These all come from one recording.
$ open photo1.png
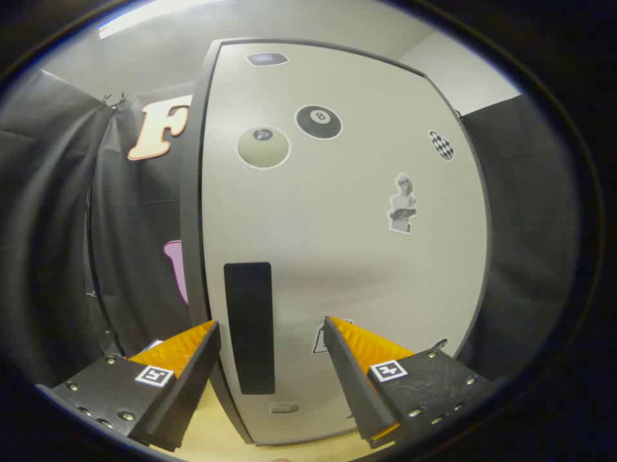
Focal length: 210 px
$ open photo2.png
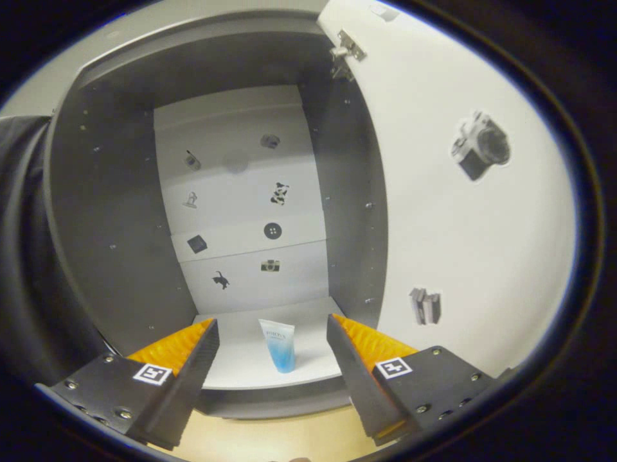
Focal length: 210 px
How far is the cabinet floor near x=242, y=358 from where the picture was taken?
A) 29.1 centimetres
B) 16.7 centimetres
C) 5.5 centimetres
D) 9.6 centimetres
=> A) 29.1 centimetres
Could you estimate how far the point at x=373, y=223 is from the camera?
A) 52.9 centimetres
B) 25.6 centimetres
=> B) 25.6 centimetres
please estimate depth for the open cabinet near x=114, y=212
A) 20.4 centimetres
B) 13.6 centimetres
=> A) 20.4 centimetres
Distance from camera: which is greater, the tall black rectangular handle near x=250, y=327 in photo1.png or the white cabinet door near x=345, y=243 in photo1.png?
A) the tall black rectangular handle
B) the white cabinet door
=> B) the white cabinet door
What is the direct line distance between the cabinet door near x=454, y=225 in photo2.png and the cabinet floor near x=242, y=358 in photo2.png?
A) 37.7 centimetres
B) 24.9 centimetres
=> A) 37.7 centimetres
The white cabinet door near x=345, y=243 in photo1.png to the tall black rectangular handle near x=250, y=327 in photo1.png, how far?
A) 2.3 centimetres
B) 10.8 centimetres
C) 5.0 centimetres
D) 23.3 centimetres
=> B) 10.8 centimetres
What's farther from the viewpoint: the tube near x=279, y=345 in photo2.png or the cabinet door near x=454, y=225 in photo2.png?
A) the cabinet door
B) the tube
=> B) the tube
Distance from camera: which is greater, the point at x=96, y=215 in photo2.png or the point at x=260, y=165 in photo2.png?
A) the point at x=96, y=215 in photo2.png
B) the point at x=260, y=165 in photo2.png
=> B) the point at x=260, y=165 in photo2.png
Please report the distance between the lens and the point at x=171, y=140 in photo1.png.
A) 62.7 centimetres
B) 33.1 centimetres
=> B) 33.1 centimetres
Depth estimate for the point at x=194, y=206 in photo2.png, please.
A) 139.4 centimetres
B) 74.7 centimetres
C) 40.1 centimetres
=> C) 40.1 centimetres
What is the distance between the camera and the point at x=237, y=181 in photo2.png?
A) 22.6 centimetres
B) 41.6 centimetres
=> B) 41.6 centimetres
